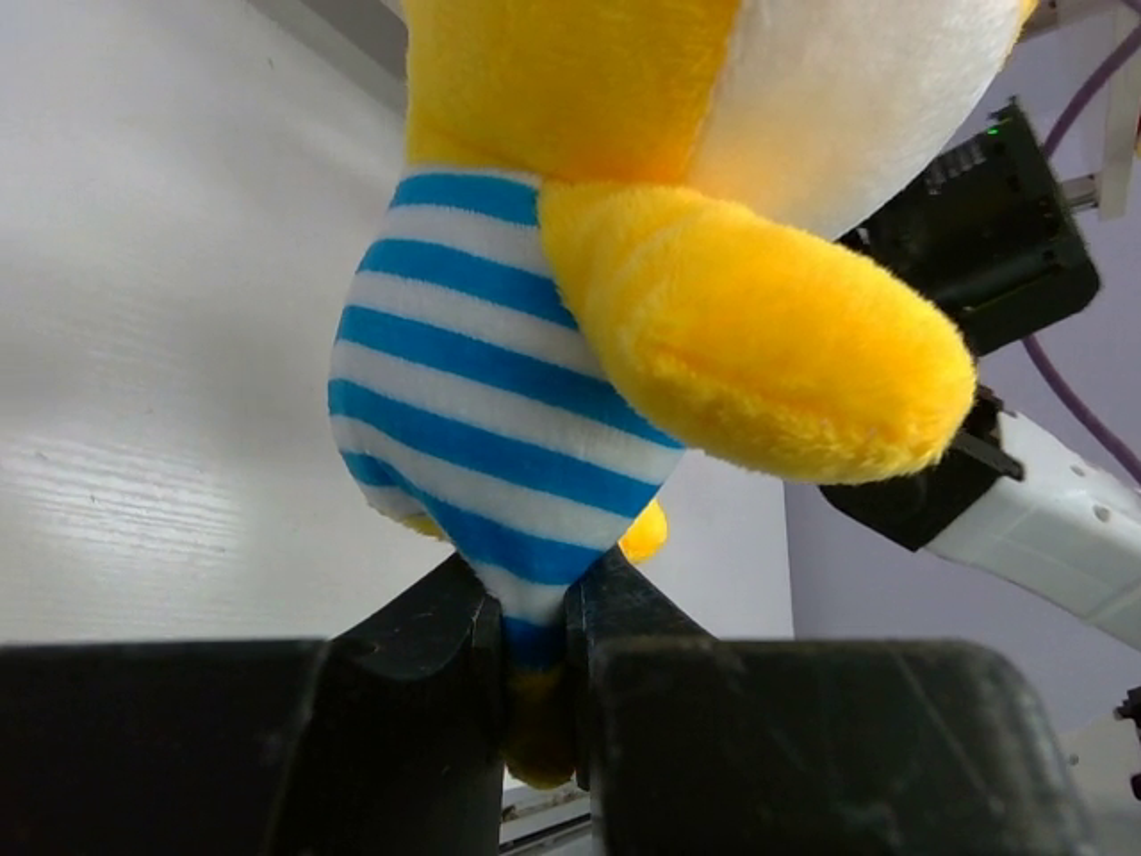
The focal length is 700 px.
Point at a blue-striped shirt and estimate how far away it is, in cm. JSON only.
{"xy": [482, 419], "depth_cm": 8.9}
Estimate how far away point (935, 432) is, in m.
0.064
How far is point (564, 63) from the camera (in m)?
0.077
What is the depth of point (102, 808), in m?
0.030
